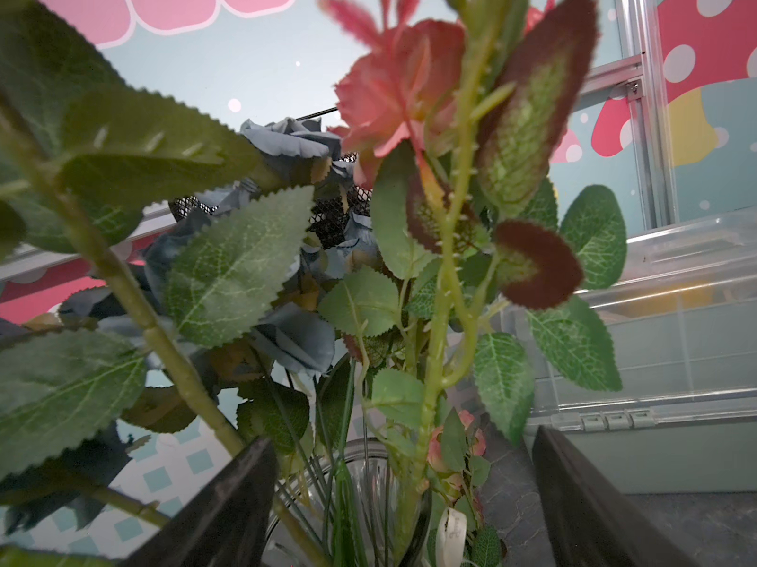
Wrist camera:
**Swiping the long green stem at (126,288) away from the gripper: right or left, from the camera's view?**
left

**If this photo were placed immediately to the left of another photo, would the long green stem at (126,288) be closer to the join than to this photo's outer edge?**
no

